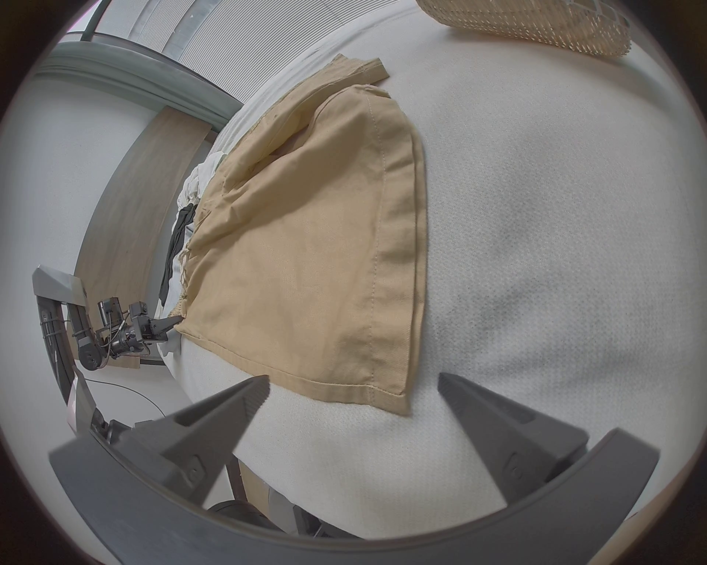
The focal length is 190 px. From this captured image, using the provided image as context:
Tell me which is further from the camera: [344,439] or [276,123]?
[276,123]

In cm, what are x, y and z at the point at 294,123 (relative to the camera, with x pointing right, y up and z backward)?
(-6.1, 16.7, -15.9)

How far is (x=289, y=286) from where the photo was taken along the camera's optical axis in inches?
5.47

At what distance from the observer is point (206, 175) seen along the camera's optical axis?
422mm

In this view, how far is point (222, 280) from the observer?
0.696ft

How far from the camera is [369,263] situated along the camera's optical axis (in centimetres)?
10.2

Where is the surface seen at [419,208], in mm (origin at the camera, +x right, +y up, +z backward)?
(34, 38, -90)

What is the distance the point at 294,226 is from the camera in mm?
152

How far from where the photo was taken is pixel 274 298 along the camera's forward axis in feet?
0.482

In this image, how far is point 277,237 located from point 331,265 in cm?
7.4

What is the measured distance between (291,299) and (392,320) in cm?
7.9

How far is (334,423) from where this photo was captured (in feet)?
0.309

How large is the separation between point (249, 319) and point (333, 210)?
12.4 centimetres

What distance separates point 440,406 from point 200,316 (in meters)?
0.316

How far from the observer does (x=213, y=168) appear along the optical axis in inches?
16.52

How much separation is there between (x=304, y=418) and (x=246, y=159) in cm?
26.9

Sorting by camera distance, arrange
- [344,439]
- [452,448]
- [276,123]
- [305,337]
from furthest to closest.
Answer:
1. [276,123]
2. [305,337]
3. [344,439]
4. [452,448]

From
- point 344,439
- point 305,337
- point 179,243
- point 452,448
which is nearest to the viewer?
point 452,448

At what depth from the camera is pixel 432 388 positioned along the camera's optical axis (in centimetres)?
7.2

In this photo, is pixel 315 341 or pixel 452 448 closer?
pixel 452 448

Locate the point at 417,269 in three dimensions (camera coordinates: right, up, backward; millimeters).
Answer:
(30, 6, -86)

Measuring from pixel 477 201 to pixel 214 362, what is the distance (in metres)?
0.300

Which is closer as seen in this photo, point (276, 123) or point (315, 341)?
point (315, 341)
